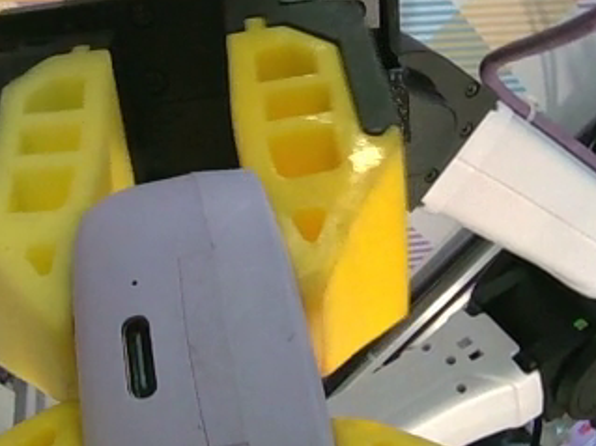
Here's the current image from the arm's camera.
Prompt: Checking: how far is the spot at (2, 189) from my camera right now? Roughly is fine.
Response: The camera is 11 cm from the spot at (2, 189).

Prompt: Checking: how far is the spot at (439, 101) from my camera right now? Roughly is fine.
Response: The camera is 27 cm from the spot at (439, 101).

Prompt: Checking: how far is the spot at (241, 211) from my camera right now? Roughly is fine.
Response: The camera is 9 cm from the spot at (241, 211).

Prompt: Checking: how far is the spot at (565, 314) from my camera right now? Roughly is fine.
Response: The camera is 45 cm from the spot at (565, 314).

